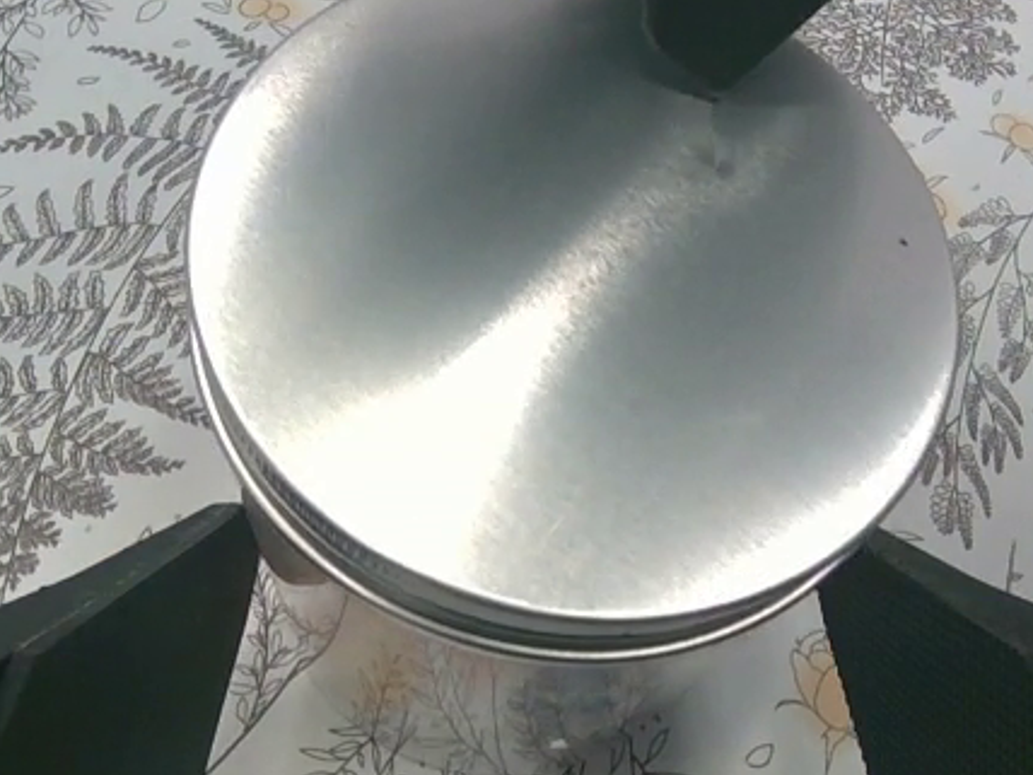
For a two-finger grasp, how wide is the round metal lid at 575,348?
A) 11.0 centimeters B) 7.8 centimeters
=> B) 7.8 centimeters
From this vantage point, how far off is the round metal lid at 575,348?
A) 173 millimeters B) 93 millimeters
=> B) 93 millimeters
